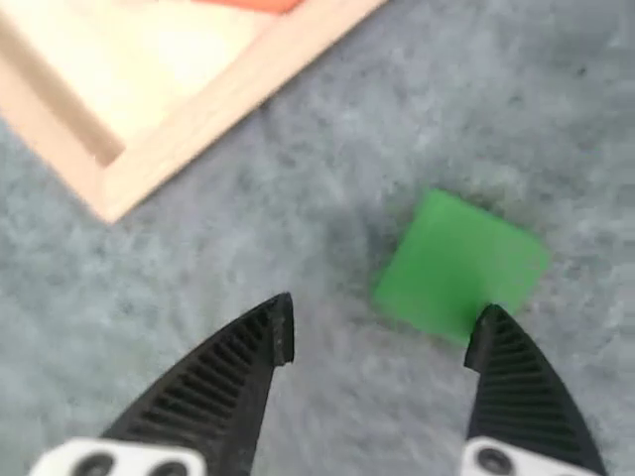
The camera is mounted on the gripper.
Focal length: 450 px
The distance between the lens and the green square seen at <458, 266> is 12.4 cm.
In terms of distance to the camera, between pixel <107, 293> and pixel <187, 67> the larger belongs to pixel <107, 293>.
In this image, the depth of pixel <200, 302> is roughly 13.3 cm.
From where the picture was taken, pixel <560, 292> is about 13.7 cm away.
The direct distance between pixel <515, 228> and the green square seen at <458, 266> works out to 1.8 cm.
The distance separating pixel <187, 67> and pixel <486, 85> is roughly 7.4 cm.
Pixel <530, 313> and pixel <486, 85> differ in depth, and the closer of them is pixel <486, 85>.
